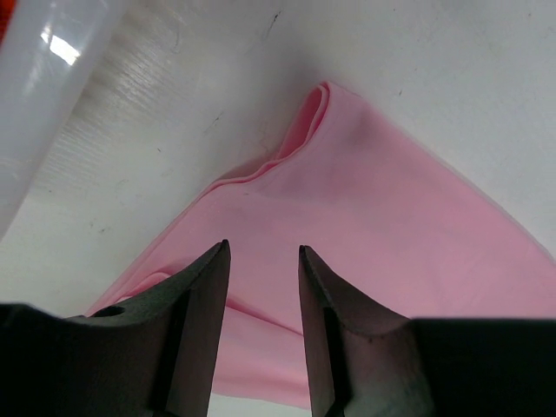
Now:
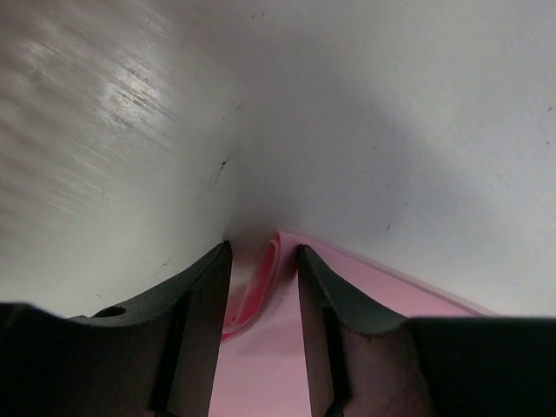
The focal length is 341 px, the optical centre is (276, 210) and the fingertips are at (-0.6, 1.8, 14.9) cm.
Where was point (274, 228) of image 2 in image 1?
[324, 76]
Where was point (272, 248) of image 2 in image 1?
[319, 93]
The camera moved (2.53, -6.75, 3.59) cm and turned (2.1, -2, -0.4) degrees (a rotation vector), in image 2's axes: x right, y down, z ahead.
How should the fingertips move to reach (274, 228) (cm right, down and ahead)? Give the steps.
Match in image 1: (324, 76)
Lens distortion: small
Corrected for the turn = (324, 76) rotated by (-2.1, 2, 0.4) degrees = (336, 90)
Disparity in y = 90 - 228 = -138 px
Pixels from centre = 90 - 210 = -120 px
Depth = (focal length * move down - pixels from centre * move ahead) / disparity = (341 * (-6.75) - (-120) * 3.59) / (-138) = (-2301.75 - (-430.8)) / (-138) = -1870.95 / (-138) = 13.6 cm
Right of the camera = (x - centre x) * depth / focal length = (274 - 276) * 13.6 / 341 = -0.1 cm
Down from the camera = (y - centre y) * depth / focal length = (228 - 210) * 13.6 / 341 = 0.7 cm
Offset = (right, down, depth) - fingertips = (-0.1, 0.7, 13.6) - (-0.6, 1.8, 14.9) = (0.5, -1.1, -1.3) cm
Between the fingers? maybe
